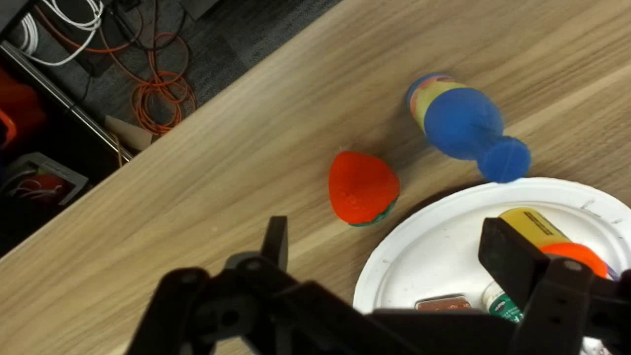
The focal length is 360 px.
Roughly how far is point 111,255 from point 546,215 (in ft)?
1.075

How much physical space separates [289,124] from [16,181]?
135.9cm

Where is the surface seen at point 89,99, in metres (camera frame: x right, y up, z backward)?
(-0.848, 0.298, -1.347)

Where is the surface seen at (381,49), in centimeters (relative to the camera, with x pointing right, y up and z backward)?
(3.8, 7.9, -21.7)

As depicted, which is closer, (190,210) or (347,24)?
(347,24)

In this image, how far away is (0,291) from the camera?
310 millimetres

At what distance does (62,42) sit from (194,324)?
1.538 m

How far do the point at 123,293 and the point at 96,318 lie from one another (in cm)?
4.3

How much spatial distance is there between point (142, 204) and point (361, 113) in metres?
0.173

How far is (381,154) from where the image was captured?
24.4 centimetres

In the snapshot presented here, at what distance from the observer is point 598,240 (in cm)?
25.5

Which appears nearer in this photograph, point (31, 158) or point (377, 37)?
point (377, 37)

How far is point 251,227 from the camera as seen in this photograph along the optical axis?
272mm

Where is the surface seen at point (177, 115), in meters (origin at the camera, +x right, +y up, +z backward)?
(-0.525, 0.244, -1.360)

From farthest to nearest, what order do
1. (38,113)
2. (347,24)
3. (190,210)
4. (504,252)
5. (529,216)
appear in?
(38,113) → (190,210) → (529,216) → (347,24) → (504,252)

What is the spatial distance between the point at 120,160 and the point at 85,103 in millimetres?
254

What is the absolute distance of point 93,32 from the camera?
1.240 meters

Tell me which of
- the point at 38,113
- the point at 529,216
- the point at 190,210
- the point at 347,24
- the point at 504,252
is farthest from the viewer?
the point at 38,113

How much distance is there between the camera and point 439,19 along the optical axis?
20.9cm

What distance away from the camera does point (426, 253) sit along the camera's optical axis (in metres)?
0.272

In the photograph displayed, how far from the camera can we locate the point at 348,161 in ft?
0.711

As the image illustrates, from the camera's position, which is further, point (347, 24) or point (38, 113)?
point (38, 113)

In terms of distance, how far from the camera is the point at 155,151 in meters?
0.251
